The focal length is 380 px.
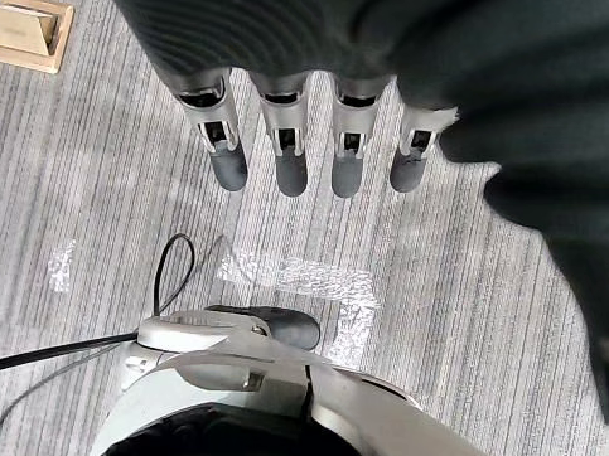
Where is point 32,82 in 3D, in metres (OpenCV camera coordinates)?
(-0.419, -0.223, 0.621)

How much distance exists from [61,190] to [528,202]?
0.685 meters

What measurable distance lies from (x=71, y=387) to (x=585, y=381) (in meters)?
0.828

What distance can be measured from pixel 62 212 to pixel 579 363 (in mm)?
868

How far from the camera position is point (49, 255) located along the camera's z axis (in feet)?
1.972

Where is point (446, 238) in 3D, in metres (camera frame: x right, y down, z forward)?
(0.232, 0.018, 0.612)

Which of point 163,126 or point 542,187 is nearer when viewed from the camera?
point 542,187

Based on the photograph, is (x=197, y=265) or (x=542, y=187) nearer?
(x=542, y=187)

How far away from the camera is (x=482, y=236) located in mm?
615

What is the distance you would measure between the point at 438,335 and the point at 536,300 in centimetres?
17.5

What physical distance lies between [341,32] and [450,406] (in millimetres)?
653

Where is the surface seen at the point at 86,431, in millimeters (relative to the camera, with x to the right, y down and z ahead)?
(-334, 314, 578)

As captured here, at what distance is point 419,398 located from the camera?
59.1 centimetres

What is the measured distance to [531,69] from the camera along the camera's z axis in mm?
52

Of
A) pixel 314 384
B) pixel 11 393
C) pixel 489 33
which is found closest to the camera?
pixel 489 33

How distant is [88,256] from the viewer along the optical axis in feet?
1.980

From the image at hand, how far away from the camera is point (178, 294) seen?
23.78 inches

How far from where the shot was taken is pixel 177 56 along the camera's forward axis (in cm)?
9.5

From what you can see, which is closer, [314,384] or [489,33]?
[489,33]

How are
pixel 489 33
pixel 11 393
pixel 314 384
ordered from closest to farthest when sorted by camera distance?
pixel 489 33 → pixel 314 384 → pixel 11 393

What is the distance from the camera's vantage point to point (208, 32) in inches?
3.16

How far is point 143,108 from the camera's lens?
62.6 cm
